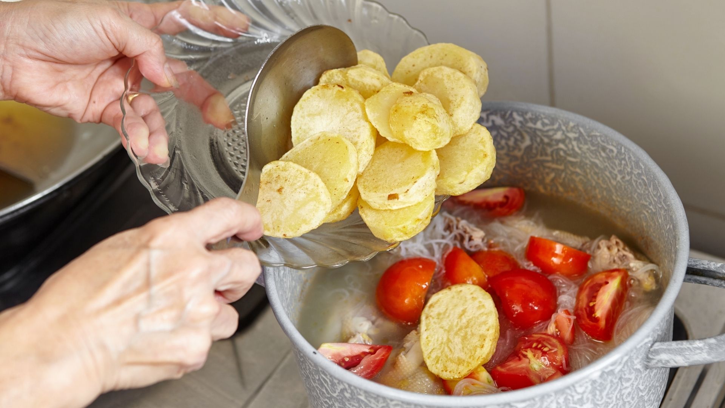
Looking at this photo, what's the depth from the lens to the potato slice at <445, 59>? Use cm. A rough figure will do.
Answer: It's roughly 57 cm from the lens.
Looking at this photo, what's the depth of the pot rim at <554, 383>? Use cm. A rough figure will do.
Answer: It's roughly 45 cm from the lens.
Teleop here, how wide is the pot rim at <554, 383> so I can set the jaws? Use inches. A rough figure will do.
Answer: It's about 8 in across.
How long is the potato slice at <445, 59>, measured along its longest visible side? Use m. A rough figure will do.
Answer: Maybe 0.06 m.
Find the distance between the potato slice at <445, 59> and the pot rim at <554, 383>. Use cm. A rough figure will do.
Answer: Roughly 22 cm.
